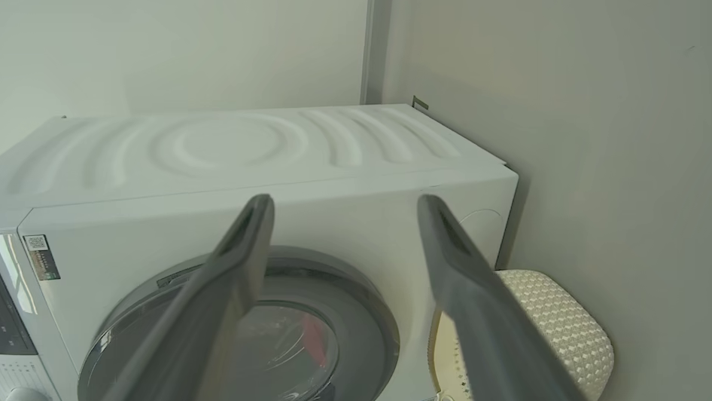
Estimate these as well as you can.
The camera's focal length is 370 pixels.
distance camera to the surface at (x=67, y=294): 15 in
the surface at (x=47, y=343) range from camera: 16 in
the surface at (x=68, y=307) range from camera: 15 in
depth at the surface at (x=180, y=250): 15 in
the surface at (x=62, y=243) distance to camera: 14 in
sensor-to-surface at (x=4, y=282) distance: 14 in
